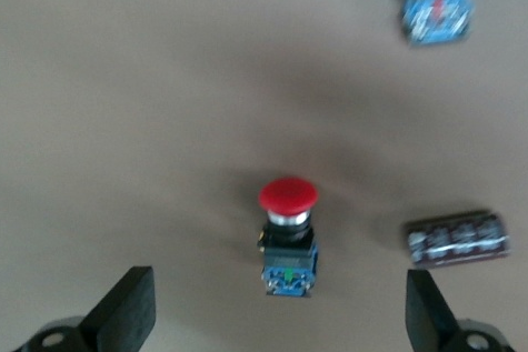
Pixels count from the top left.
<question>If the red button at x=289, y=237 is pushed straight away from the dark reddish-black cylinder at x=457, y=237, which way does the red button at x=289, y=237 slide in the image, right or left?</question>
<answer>Left.</answer>
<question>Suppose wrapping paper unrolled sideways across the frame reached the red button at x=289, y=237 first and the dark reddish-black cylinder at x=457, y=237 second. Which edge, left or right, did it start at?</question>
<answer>Left.</answer>
